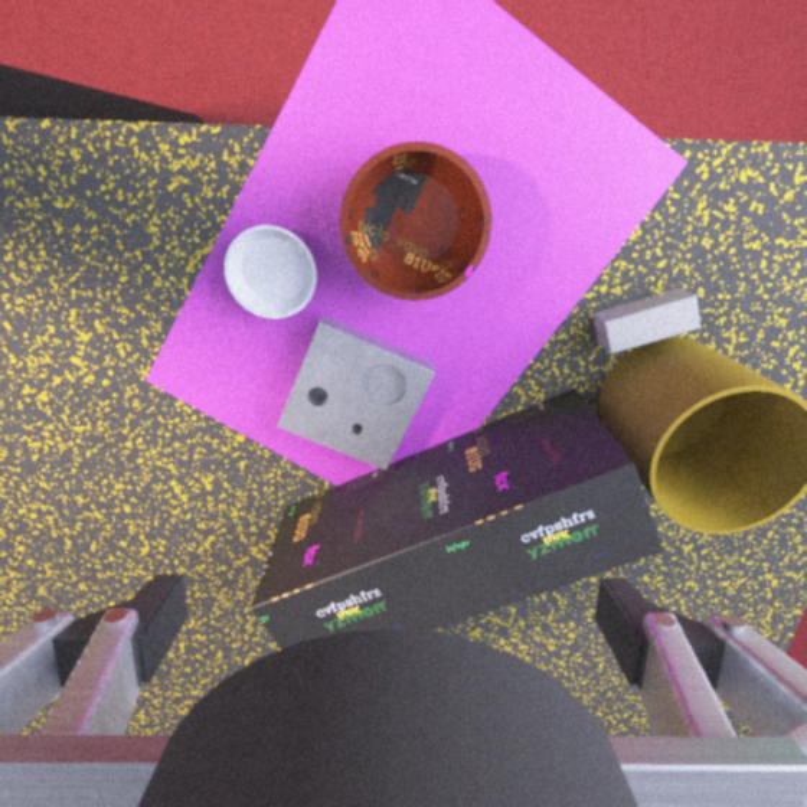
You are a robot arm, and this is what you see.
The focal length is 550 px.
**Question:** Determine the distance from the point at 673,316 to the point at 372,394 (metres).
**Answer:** 0.189

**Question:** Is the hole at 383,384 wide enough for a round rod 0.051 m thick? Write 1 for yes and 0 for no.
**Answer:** 0

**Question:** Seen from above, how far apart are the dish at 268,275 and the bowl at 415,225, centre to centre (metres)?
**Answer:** 0.091

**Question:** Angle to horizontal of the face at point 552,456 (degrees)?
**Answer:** 90

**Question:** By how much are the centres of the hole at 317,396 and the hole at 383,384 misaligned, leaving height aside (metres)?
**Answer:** 0.043

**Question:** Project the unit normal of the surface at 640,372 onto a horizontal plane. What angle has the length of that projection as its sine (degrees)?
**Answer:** 88

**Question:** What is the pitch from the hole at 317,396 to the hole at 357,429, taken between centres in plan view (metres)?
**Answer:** 0.034

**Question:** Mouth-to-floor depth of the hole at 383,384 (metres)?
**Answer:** 0.004

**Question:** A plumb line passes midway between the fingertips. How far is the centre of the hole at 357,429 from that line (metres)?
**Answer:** 0.063

